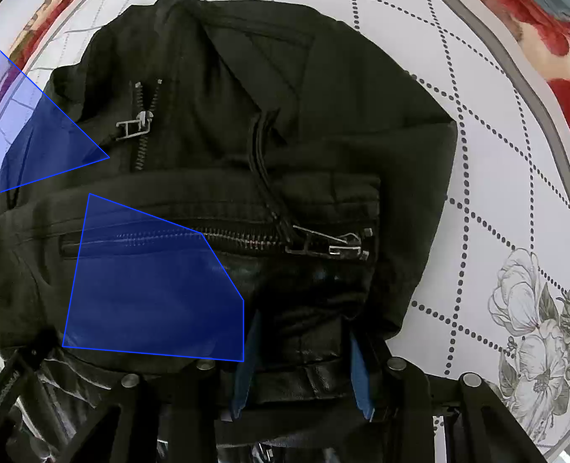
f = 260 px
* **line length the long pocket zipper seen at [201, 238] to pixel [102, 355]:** 9.0 centimeters.
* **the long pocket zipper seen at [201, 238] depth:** 9.2 centimeters.
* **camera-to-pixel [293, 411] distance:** 8.8 centimeters.
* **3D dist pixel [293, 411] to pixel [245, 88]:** 14.6 centimeters.
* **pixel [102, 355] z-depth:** 9.8 centimeters.
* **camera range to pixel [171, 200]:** 9.1 centimeters.
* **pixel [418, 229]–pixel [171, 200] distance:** 10.0 centimeters.
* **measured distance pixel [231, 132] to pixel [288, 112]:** 2.7 centimeters.
